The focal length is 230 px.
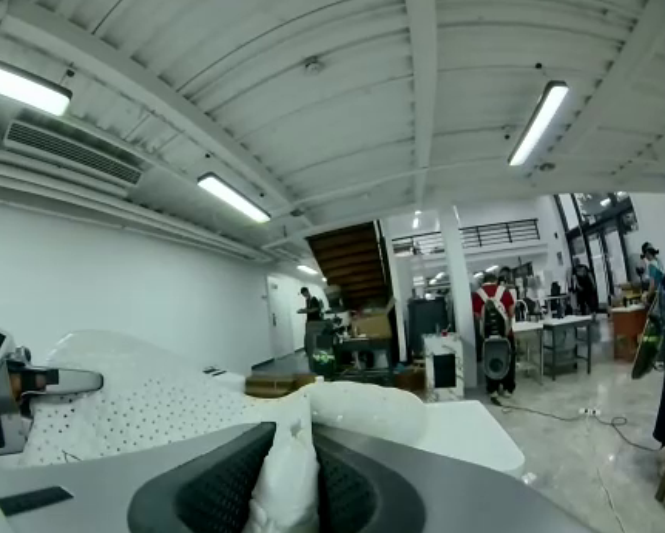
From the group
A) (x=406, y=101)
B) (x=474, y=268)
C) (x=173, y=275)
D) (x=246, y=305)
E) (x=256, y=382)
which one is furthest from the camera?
(x=474, y=268)

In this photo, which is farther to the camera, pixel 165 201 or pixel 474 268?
pixel 474 268

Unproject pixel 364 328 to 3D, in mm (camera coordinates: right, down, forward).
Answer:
(490, 892, 3372)

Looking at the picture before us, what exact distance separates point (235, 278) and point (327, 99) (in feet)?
10.807

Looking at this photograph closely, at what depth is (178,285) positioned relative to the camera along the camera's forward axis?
2.818 meters

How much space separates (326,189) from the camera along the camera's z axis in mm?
3206

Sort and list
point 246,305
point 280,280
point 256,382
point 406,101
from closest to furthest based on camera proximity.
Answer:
point 406,101
point 256,382
point 246,305
point 280,280

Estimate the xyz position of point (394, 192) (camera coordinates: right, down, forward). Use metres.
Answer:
(0.928, -1.110, 3.531)

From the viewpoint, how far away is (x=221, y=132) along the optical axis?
5.788 feet

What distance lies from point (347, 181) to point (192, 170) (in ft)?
6.212

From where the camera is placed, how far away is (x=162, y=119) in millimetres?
1463

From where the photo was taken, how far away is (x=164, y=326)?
2.436 metres

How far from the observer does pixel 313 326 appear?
3.710m

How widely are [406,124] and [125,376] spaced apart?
268.8 centimetres

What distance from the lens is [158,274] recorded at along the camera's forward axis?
2536mm

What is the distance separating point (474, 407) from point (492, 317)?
5.170ft

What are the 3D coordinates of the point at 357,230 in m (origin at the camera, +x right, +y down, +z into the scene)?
(0.451, -0.647, 4.346)

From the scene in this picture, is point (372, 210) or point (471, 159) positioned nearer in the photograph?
point (471, 159)

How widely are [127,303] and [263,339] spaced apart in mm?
2891

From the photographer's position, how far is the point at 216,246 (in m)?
3.450

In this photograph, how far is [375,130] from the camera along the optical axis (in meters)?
2.236

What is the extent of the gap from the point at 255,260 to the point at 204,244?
5.274 feet

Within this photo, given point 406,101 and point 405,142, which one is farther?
point 405,142
